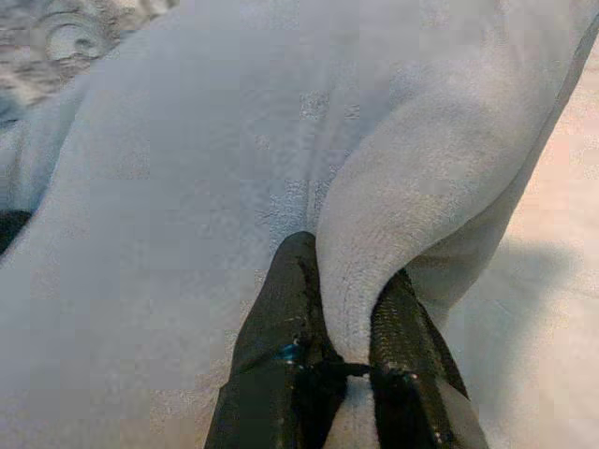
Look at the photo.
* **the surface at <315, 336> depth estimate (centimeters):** 6.1
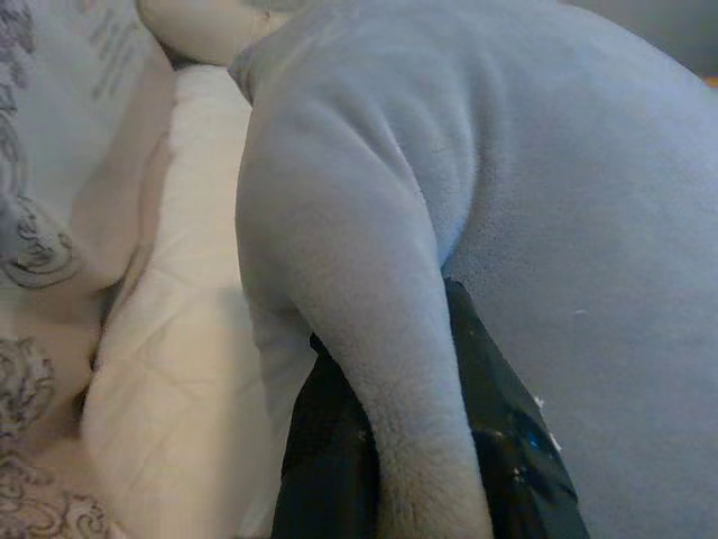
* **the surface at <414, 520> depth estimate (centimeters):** 5.6
